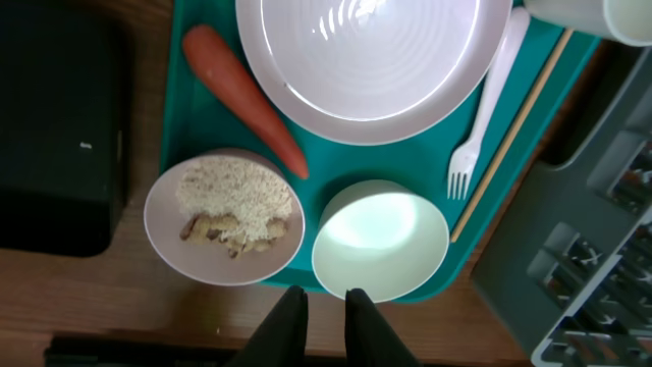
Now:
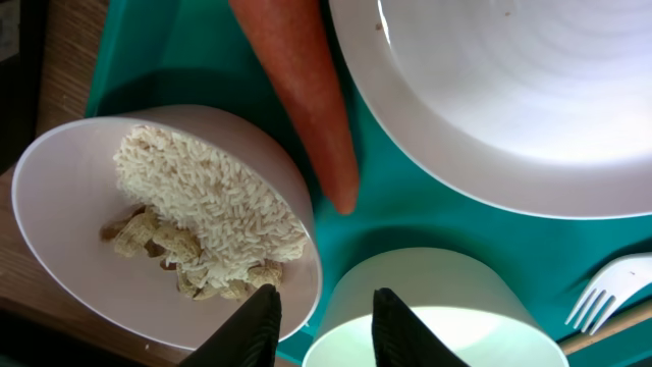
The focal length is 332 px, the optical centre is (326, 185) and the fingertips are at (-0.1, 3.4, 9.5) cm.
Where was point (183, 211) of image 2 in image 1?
[223, 205]
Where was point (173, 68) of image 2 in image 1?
[195, 138]
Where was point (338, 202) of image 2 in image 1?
[299, 173]
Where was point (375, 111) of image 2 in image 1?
[297, 122]
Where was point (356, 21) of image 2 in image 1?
[274, 87]
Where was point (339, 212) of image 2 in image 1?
[301, 178]
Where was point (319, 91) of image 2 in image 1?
[269, 121]
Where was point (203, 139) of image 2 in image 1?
[221, 164]
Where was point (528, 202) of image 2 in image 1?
[395, 134]
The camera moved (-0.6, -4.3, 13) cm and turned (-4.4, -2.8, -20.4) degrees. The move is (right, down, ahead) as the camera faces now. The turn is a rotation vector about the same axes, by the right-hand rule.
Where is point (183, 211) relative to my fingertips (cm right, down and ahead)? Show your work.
In image 1: (223, 205)
Lens distortion: small
Corrected for the turn = (223, 205) rotated by (4.4, 2.8, 20.4) degrees = (244, 146)
Shift in y = 146 - 211 = -65 px
Pixels from centre = 146 - 185 = -39 px
Depth = (focal length × move down - pixels from centre × move ahead) / shift = (332 × (-4.3) - (-39) × 13) / (-65) = (-1427.6 - (-507)) / (-65) = -920.6 / (-65) = 14.2 cm
Right of the camera = (x - centre x) × depth / focal length = (183 - 326) × 14.2 / 332 = -6.1 cm
Down from the camera = (y - centre y) × depth / focal length = (211 - 185) × 14.2 / 332 = 1.1 cm
From the fingertips = (right, down, depth) - fingertips = (-6.1, 1.1, 14.2) - (-0.1, 3.4, 9.5) = (-6.0, -2.3, 4.7) cm
Would closing now pinch that exact spot? no
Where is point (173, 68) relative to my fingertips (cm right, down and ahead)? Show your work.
In image 1: (195, 138)
Lens distortion: small
Corrected for the turn = (195, 138) rotated by (4.4, 2.8, 20.4) degrees = (240, 73)
Shift in x = 240 - 173 = 67 px
Pixels from centre = 240 - 326 = -86 px
Depth = (focal length × move right - pixels from centre × move ahead) / shift = (332 × (-0.6) - (-86) × 13) / 67 = (-199.2 - (-1118)) / 67 = 918.8 / 67 = 13.7 cm
Right of the camera = (x - centre x) × depth / focal length = (173 - 326) × 13.7 / 332 = -6.3 cm
Down from the camera = (y - centre y) × depth / focal length = (68 - 185) × 13.7 / 332 = -4.8 cm
From the fingertips = (right, down, depth) - fingertips = (-6.3, -4.8, 13.7) - (-0.1, 3.4, 9.5) = (-6.2, -8.2, 4.2) cm
Would closing now pinch that exact spot? no
